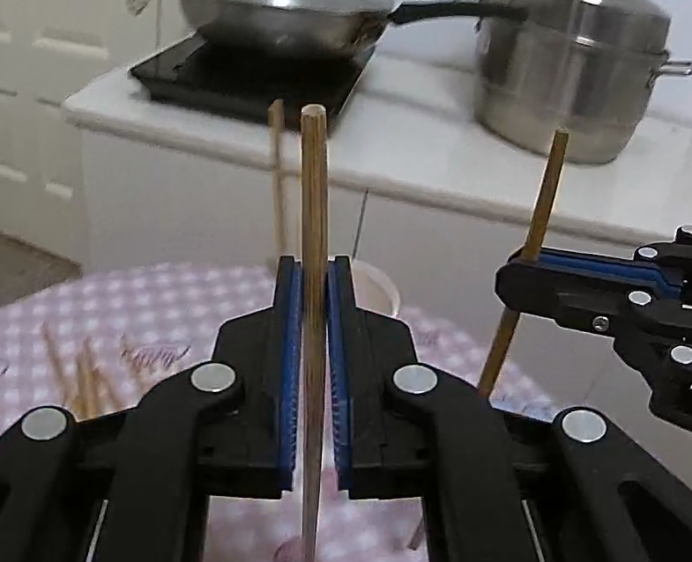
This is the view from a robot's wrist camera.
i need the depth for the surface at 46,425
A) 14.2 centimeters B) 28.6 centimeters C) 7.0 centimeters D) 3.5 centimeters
C
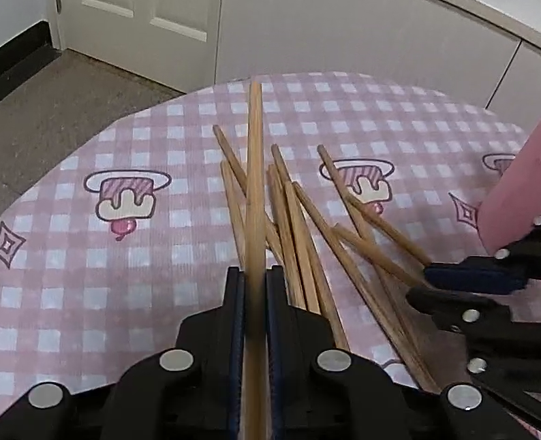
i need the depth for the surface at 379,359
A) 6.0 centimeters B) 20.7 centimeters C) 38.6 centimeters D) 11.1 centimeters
B
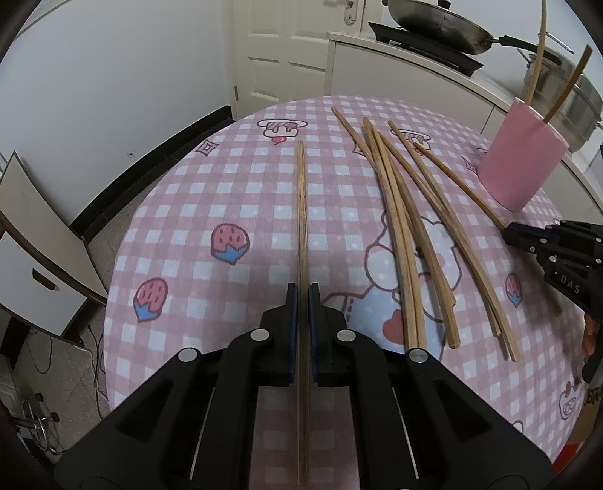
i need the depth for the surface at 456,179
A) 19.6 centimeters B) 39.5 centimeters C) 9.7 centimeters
A
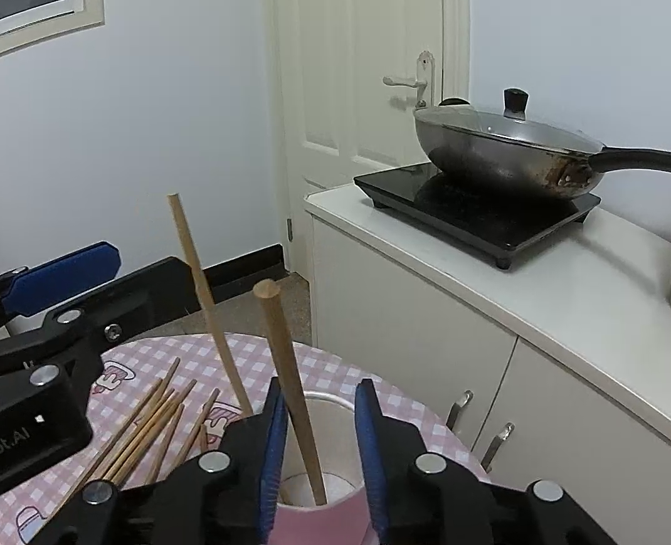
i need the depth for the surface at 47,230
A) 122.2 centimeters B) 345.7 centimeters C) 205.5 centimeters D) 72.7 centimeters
A
